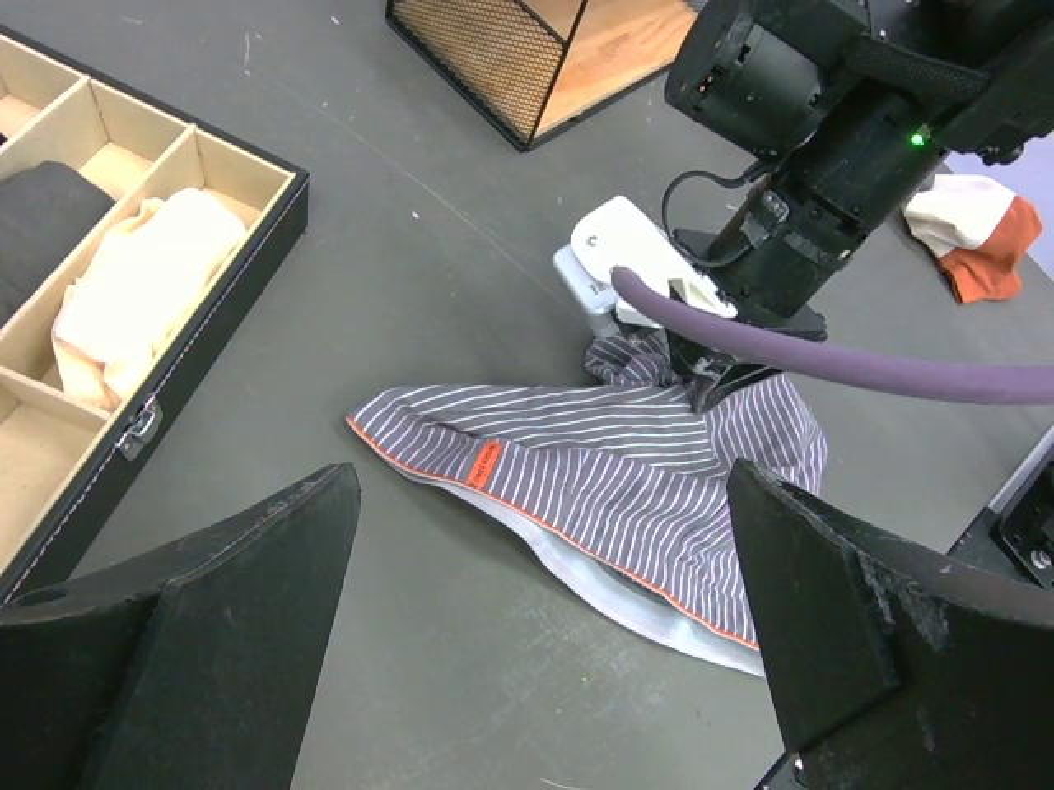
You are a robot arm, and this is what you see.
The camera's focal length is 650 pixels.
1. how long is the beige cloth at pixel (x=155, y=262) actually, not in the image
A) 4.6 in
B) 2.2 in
A)
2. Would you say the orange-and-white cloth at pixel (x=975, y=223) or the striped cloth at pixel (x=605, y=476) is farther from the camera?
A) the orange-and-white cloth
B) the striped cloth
A)
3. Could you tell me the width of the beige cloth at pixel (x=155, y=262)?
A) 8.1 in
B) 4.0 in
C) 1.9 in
C)
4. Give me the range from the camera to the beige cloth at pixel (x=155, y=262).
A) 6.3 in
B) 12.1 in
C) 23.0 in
B)
